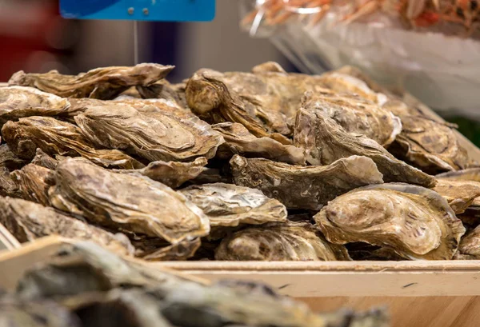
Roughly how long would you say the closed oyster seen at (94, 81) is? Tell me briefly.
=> Approximately 0.105 m.
